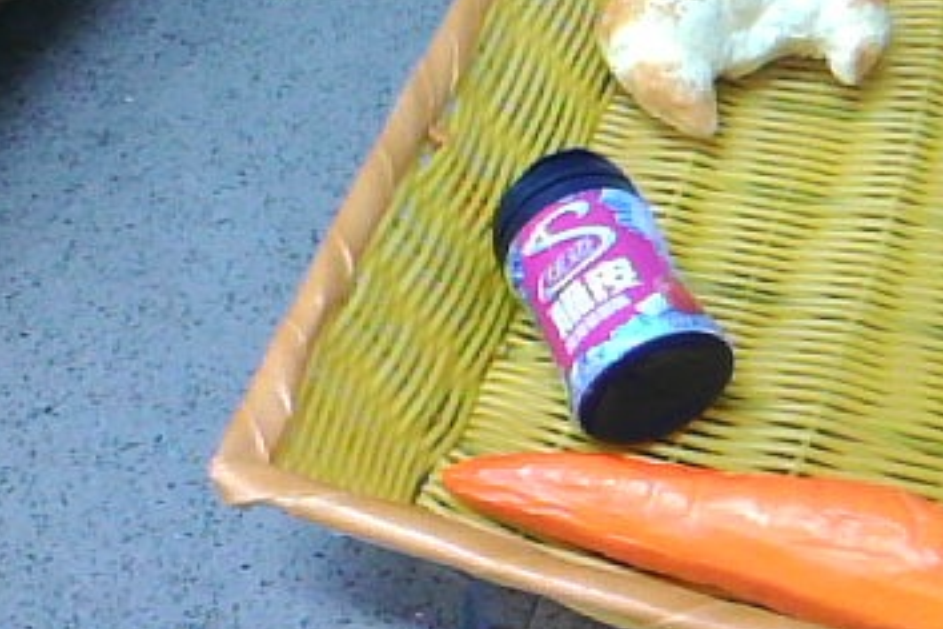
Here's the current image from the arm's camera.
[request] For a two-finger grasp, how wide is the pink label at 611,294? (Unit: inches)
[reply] 1.6 inches
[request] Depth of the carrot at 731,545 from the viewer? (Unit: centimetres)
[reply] 32.8 centimetres
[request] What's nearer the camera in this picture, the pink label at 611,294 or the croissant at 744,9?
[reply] The pink label
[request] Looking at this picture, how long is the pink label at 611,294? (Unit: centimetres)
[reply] 8.8 centimetres
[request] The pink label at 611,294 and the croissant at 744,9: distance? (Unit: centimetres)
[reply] 15.2 centimetres
